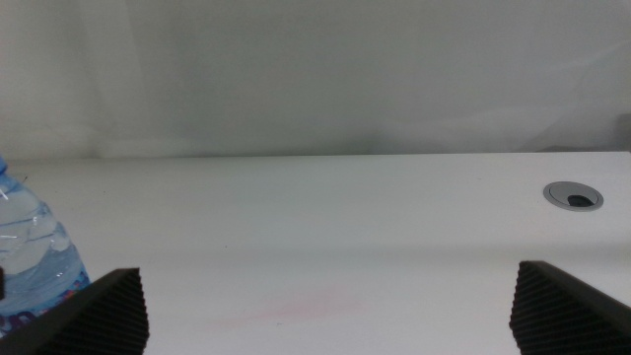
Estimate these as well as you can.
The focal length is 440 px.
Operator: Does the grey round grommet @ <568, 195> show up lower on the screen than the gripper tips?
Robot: No.
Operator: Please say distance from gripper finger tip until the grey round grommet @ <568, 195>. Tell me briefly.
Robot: The gap between the jaw tips and the grey round grommet @ <568, 195> is about 449 mm.
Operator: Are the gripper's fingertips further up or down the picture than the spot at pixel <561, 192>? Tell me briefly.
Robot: In the picture, the gripper's fingertips appear further down.
